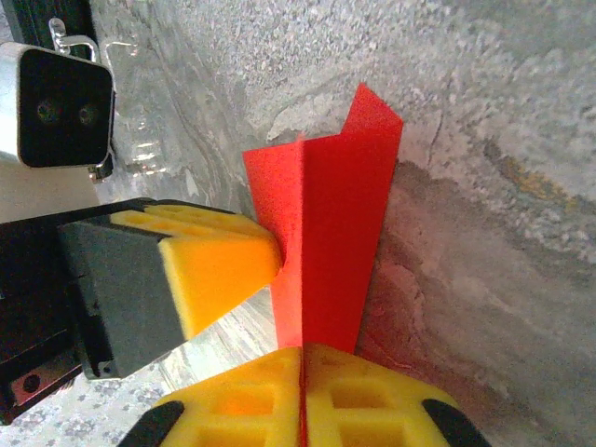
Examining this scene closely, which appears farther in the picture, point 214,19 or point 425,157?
point 214,19

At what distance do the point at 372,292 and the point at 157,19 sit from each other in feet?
0.627

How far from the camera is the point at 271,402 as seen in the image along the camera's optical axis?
0.071m

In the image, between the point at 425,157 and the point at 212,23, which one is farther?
the point at 212,23

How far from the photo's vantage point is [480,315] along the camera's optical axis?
75 millimetres

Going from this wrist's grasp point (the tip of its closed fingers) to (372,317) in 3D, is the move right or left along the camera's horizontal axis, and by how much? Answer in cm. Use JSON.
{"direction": "right", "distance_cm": 2.0}

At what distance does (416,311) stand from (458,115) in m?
0.048

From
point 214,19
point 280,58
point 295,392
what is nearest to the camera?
point 295,392

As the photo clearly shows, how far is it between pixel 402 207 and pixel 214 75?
0.359 feet

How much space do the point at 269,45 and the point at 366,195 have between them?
0.061 m

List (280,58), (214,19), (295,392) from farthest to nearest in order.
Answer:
(214,19) → (280,58) → (295,392)

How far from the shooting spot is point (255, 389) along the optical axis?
0.232ft

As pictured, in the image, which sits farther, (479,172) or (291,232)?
(291,232)

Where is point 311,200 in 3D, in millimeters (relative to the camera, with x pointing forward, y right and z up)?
(89, 3, 6)

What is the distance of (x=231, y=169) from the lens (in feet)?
0.541

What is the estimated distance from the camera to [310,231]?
9.2 centimetres

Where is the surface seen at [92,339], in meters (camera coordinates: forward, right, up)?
(0.138, -0.079, -0.044)

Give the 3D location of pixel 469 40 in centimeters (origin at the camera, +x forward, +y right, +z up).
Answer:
(6.2, 3.0, 3.2)

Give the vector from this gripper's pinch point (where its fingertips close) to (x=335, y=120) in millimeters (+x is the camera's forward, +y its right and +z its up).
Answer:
(4, 9, 63)

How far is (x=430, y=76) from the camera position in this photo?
70mm

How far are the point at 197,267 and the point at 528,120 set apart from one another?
0.094 metres

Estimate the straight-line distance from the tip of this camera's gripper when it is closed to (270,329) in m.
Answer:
0.084

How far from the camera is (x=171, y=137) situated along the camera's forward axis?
23.4 cm

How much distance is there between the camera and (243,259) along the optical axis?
0.124m

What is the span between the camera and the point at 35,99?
0.130 metres

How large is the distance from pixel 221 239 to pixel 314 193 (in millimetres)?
45

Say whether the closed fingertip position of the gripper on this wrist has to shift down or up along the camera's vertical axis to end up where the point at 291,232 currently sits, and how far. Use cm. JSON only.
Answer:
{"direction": "up", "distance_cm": 3.3}
